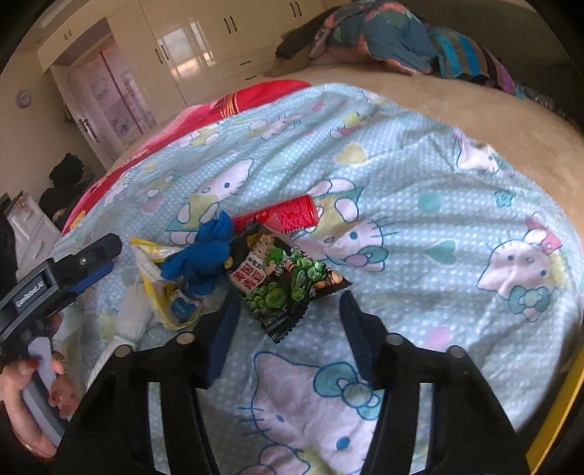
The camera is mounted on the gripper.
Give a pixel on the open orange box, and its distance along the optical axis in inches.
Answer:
I can't tell, because I don't see any open orange box.
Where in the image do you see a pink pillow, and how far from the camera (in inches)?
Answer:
I can't find the pink pillow in this picture.
Camera-to-point at [378, 376] range? Report lengths in inches.
Answer:
Close to 2.4 inches.
Find the distance between the dark green snack packet and the camera. Report lengths in inches.
Answer:
That's 5.2 inches.
Report the depth value at the point at [261, 127]. Report lengths in inches.
Answer:
Roughly 14.8 inches from the viewpoint.
